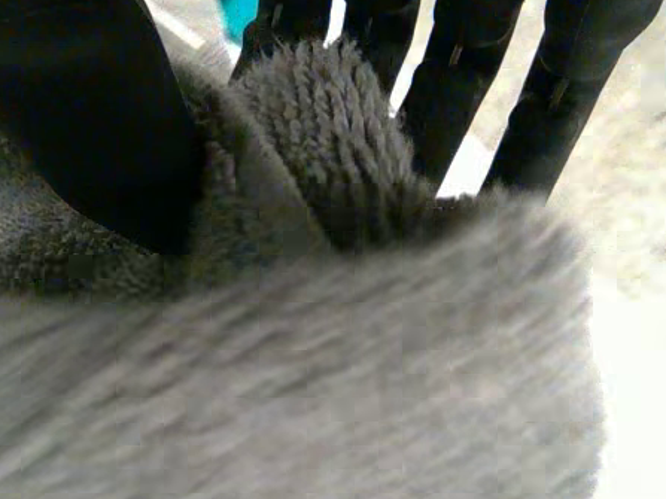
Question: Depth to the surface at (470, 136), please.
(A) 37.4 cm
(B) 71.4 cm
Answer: B

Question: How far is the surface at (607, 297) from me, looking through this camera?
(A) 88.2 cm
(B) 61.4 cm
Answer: B

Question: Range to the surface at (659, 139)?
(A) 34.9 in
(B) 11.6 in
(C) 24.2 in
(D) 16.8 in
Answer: C

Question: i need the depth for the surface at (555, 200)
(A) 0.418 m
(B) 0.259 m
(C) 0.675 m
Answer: C

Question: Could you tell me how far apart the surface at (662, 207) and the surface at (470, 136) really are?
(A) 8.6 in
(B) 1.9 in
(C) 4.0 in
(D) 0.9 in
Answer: A

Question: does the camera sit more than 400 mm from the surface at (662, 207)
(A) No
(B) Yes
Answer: B

